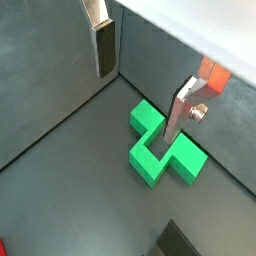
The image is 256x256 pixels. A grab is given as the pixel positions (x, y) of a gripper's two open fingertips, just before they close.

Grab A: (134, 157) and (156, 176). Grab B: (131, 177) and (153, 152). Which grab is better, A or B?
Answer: B

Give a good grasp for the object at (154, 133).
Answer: [[134, 182], [155, 153]]

